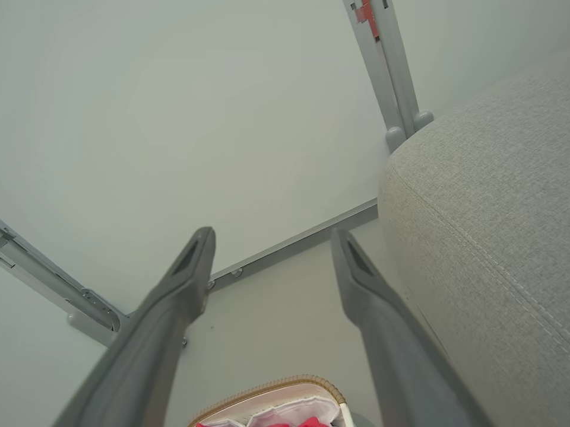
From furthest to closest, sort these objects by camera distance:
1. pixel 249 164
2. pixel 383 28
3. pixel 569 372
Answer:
1. pixel 249 164
2. pixel 383 28
3. pixel 569 372

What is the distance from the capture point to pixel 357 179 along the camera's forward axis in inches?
29.51

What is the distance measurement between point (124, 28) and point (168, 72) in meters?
0.104

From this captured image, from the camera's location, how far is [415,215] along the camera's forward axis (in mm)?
343

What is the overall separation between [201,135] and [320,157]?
0.282 meters

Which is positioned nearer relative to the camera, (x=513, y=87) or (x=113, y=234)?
(x=513, y=87)

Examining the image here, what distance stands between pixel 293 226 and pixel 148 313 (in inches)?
28.99

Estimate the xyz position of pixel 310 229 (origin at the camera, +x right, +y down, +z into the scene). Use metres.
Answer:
(0.072, 0.046, 0.813)

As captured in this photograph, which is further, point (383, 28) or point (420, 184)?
point (383, 28)

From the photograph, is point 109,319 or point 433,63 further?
point 109,319

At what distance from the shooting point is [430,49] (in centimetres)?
61.6

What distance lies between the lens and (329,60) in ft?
2.004

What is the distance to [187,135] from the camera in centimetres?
65.5

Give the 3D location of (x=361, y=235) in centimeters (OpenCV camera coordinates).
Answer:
(21.0, 6.2, 81.3)

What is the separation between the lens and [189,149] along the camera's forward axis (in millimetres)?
670

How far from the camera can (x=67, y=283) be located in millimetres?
811

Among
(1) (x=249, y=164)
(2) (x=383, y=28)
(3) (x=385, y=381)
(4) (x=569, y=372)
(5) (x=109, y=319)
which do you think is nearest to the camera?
(3) (x=385, y=381)

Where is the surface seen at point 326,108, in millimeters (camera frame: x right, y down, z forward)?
(89, -227, 657)

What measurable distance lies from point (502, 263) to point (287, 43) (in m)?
0.539

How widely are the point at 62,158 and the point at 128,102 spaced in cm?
22.1

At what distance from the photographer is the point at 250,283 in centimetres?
88.7

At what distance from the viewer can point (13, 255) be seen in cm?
68.2

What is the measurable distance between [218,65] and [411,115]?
0.432 m
